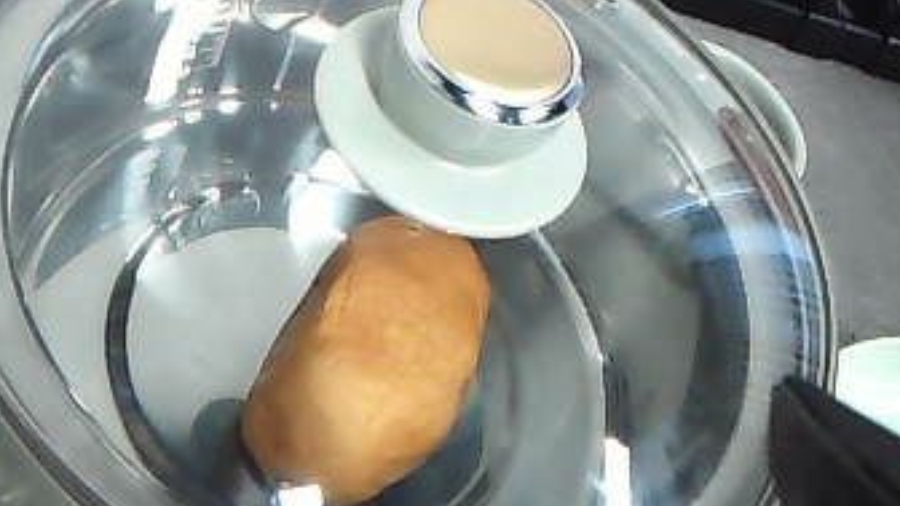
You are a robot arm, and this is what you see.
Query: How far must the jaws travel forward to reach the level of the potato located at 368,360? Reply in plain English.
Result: In the gripper's forward direction, the gap from the tips to the potato located at 368,360 measures 18 centimetres.
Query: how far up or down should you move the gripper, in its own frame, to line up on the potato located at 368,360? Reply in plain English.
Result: The TCP, moving up or down in the tool frame to center on the potato located at 368,360, needs to go 10 centimetres down.
